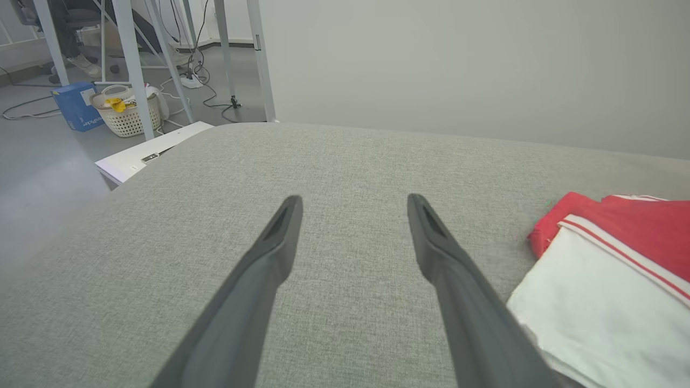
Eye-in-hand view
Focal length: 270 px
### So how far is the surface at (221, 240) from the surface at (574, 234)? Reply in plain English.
Straight line: 0.298 m.

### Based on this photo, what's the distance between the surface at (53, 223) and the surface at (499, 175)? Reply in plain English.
That's roughly 1.079 m.

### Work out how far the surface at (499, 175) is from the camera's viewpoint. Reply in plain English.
Depth: 0.290 m.

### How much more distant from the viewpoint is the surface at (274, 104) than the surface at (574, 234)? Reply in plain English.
My estimate is 0.444 m.

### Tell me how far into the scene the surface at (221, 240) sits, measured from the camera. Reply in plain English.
Close to 0.217 m.

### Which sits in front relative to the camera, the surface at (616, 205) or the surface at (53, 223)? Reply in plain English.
The nearer one is the surface at (616, 205).

